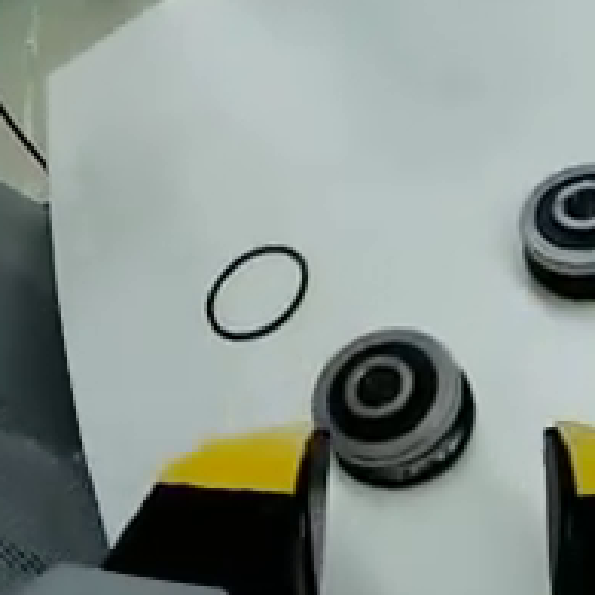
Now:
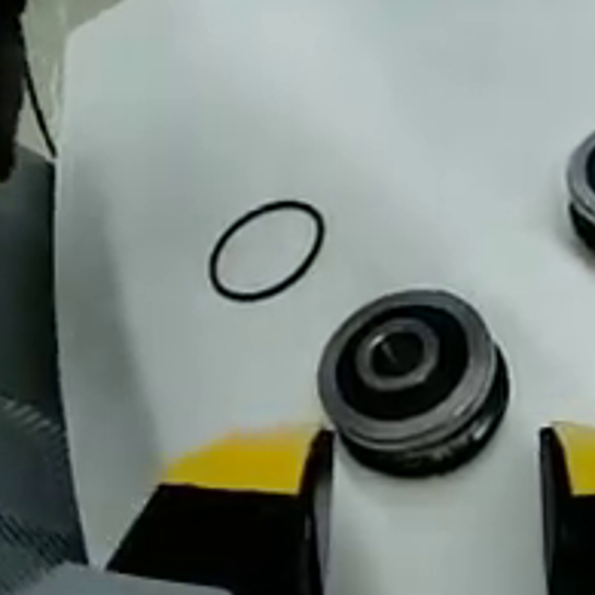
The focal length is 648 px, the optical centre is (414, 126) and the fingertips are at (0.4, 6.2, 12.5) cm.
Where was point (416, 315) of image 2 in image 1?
[393, 352]
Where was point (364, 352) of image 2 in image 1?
[350, 384]
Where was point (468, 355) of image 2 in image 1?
[438, 384]
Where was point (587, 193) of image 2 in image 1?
[537, 239]
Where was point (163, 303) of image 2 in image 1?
[164, 343]
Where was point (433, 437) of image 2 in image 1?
[413, 453]
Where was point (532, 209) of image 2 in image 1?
[490, 251]
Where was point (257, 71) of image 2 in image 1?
[236, 117]
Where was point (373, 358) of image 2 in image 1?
[358, 389]
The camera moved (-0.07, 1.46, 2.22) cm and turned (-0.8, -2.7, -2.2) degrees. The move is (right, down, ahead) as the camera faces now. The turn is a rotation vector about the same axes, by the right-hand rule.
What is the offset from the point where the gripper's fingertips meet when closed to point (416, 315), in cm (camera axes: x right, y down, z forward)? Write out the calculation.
In image 1: (393, 352)
Lens distortion: too large to triangulate
Depth ≈ 14.4 cm
Right of the camera = (x - centre x) * depth / focal length = (416 - 414) * 14.4 / 648 = 0.0 cm
Down from the camera = (y - centre y) * depth / focal length = (315 - 126) * 14.4 / 648 = 4.2 cm
Offset = (right, down, depth) - fingertips = (0.0, 4.2, 14.4) - (0.4, 6.2, 12.5) = (-0.4, -2.0, 1.9) cm
Between the fingers? no
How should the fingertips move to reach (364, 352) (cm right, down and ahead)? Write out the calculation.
In image 1: (350, 384)
Lens distortion: too large to triangulate
Depth ≈ 13.9 cm
Right of the camera ≈ -1.1 cm
Down from the camera ≈ 5.1 cm
Offset = (right, down, depth) - fingertips = (-1.1, 5.1, 13.9) - (0.4, 6.2, 12.5) = (-1.5, -1.1, 1.4) cm
Between the fingers? maybe
